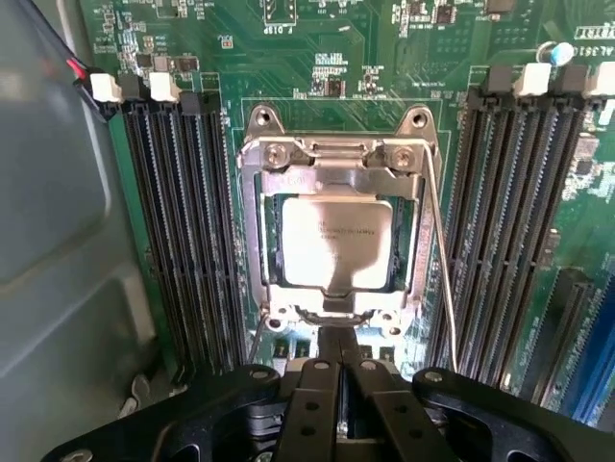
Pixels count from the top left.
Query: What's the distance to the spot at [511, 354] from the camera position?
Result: 6.8 in
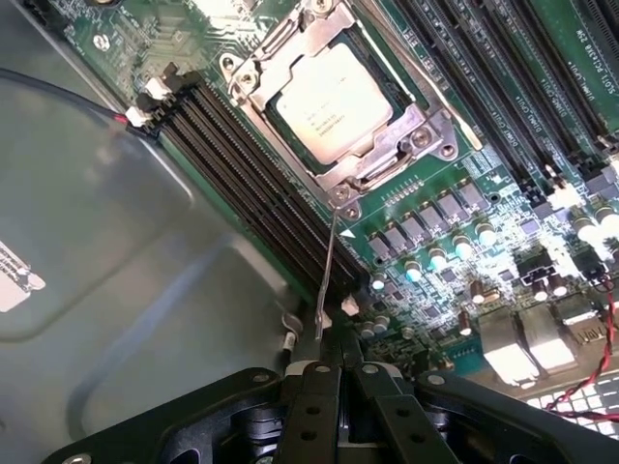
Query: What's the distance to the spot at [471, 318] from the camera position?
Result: 8.4 in
